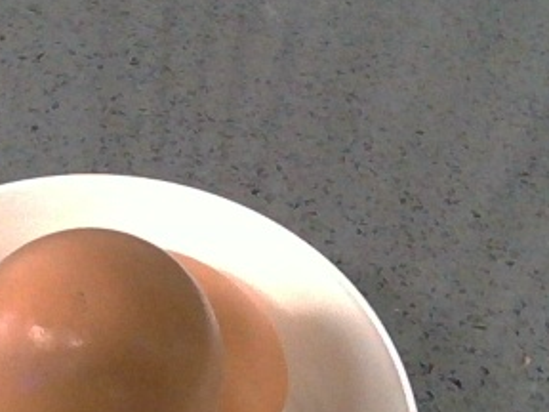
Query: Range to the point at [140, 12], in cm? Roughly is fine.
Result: About 31cm.
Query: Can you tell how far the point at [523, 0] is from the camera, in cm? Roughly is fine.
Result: About 37cm.
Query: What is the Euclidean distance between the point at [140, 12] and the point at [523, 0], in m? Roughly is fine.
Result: About 0.18m.
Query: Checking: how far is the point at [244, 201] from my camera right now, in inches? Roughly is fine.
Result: About 9in.
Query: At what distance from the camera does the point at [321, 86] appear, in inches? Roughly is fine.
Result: About 12in.
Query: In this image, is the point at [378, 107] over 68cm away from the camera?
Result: Nope.
